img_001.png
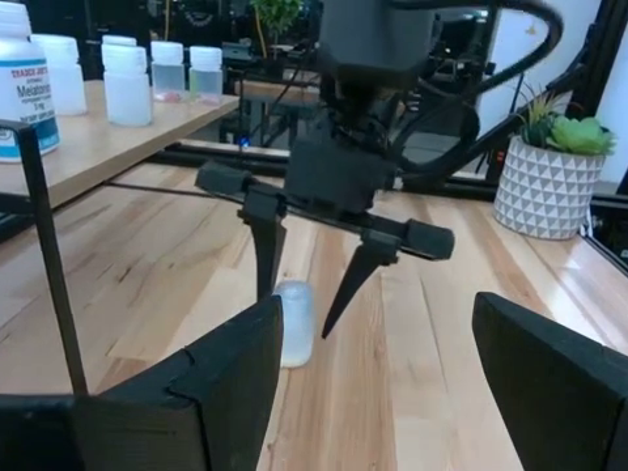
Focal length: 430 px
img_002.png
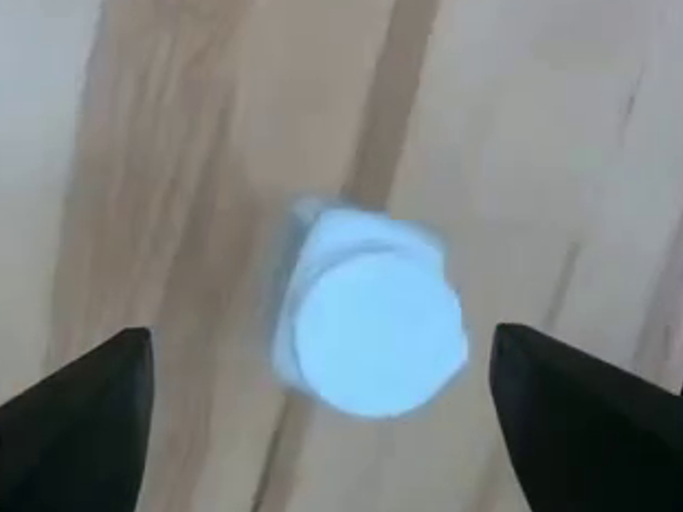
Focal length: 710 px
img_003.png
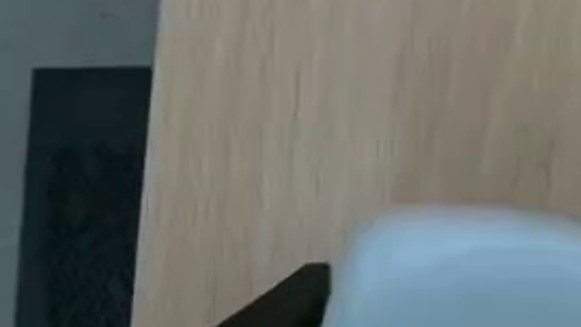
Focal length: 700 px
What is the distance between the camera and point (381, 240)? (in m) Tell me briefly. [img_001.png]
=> 0.286 meters.
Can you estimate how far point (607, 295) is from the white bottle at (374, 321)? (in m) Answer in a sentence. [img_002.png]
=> I get 0.146 meters.
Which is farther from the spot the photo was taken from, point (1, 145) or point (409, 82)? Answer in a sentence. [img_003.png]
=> Point (1, 145) lies farther out.
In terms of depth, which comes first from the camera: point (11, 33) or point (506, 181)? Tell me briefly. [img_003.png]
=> point (506, 181)
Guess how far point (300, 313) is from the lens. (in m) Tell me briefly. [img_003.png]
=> 0.086 meters from the camera.
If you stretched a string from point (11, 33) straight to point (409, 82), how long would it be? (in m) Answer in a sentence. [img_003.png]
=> It's about 1.089 meters.
